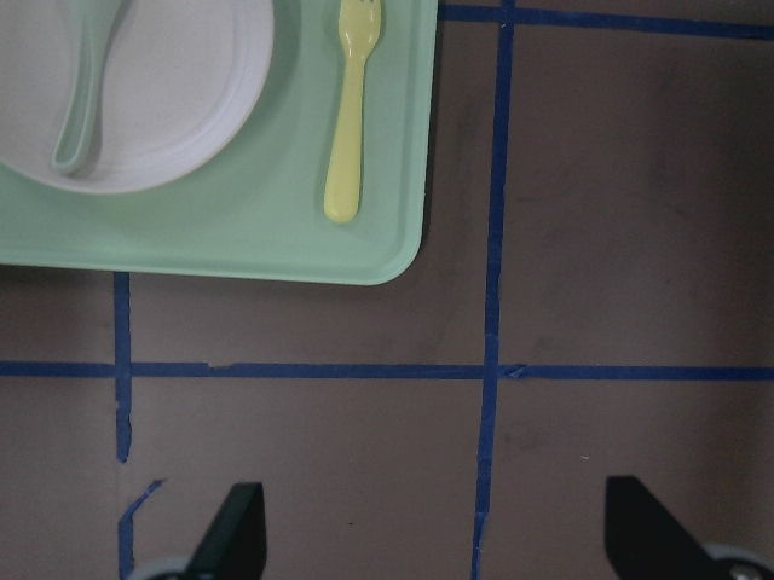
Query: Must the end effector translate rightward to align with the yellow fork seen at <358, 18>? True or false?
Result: false
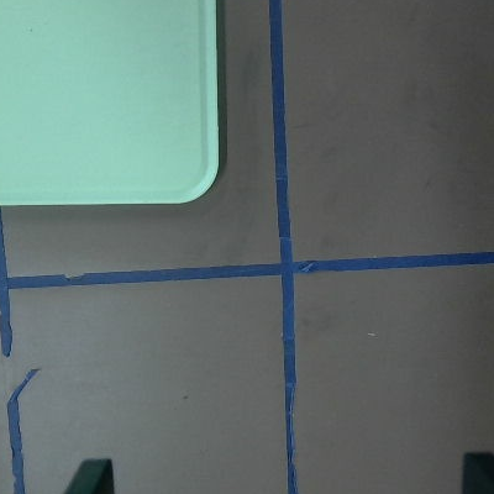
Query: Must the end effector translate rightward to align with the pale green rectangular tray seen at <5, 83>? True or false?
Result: false
